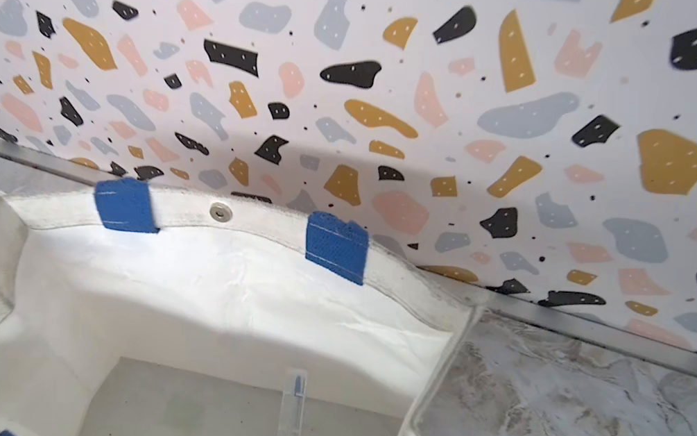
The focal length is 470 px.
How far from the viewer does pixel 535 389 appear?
0.480 m

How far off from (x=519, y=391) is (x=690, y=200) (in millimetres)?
196

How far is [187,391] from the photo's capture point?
42.5 centimetres

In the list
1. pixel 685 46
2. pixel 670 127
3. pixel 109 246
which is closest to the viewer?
pixel 109 246

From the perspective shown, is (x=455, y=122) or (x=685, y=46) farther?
(x=455, y=122)

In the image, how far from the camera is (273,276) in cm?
33.0

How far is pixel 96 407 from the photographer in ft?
1.344

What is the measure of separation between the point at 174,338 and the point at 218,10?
268 millimetres

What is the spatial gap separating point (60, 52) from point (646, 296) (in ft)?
2.042

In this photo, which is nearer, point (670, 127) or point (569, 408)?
point (670, 127)

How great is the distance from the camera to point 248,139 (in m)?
0.484

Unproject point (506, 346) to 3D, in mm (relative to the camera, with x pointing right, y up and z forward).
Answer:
(146, -118, 502)

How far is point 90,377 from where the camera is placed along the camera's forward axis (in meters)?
0.366

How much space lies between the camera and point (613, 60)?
0.352 metres

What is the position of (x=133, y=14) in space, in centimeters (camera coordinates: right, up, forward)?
(-19.7, 17.4, 40.0)

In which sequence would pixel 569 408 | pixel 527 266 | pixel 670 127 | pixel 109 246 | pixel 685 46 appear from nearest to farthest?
pixel 109 246 → pixel 685 46 → pixel 670 127 → pixel 569 408 → pixel 527 266

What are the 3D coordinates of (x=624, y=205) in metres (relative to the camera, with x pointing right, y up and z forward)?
(0.211, 0.008, 0.435)

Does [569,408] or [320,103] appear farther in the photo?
[569,408]

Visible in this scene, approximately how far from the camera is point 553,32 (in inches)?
13.63

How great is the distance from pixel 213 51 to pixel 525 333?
395 mm

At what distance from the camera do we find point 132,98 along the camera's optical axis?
47.9 cm

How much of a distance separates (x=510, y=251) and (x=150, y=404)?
0.381 metres

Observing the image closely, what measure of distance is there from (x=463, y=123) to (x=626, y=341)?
11.19 inches
